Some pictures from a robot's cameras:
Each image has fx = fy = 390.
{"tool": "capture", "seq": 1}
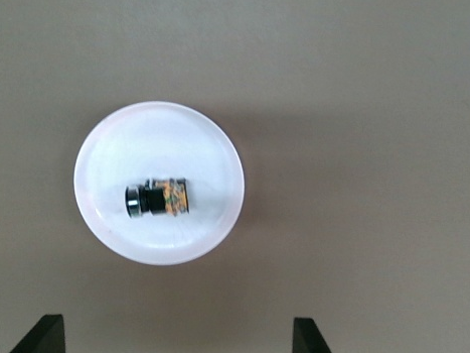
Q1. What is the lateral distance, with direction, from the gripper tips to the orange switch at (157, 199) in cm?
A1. 4.0 centimetres to the left

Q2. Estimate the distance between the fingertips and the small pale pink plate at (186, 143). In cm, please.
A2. 28.4 centimetres

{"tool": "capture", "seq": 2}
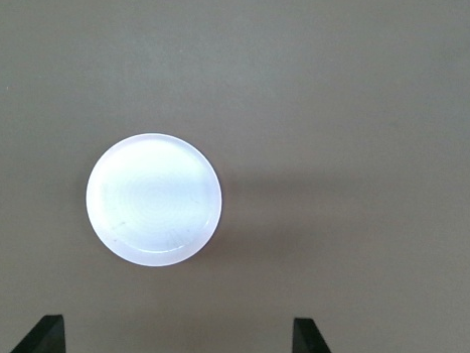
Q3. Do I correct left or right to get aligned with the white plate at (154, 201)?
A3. Left

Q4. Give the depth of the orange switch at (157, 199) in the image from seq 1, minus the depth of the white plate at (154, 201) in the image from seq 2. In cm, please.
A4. -13.2 centimetres

